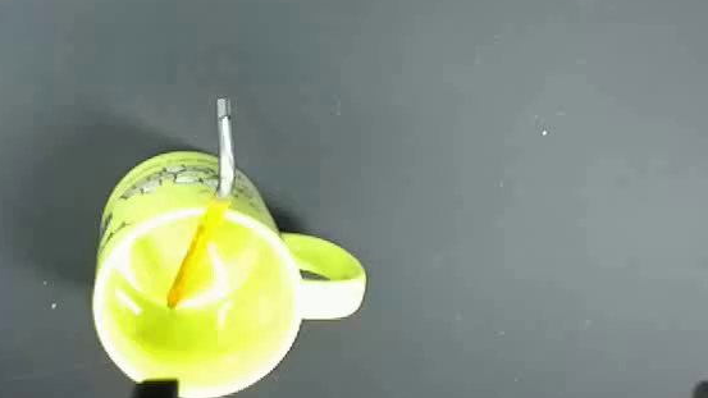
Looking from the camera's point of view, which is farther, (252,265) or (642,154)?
(642,154)

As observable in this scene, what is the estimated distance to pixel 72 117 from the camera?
0.441m

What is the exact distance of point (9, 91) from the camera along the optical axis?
1.415ft

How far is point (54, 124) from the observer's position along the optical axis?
0.440m

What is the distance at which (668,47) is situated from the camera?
500mm

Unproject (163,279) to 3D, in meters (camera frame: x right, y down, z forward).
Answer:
(-0.097, 0.041, 0.468)

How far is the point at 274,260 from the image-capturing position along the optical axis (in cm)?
41.2

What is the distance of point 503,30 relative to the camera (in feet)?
1.567

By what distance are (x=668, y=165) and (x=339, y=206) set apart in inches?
6.99

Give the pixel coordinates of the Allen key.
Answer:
[228,147]

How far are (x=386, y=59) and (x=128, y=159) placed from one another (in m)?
0.134

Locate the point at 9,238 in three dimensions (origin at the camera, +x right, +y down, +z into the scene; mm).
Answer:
(-170, 19, 450)

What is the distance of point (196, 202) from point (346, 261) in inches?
3.92

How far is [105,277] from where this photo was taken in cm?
36.8

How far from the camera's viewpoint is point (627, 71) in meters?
0.499

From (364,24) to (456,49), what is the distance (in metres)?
0.048

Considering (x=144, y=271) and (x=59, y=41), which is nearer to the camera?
(x=59, y=41)

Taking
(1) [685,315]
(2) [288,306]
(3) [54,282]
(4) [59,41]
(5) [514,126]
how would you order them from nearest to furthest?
(2) [288,306] → (4) [59,41] → (3) [54,282] → (5) [514,126] → (1) [685,315]
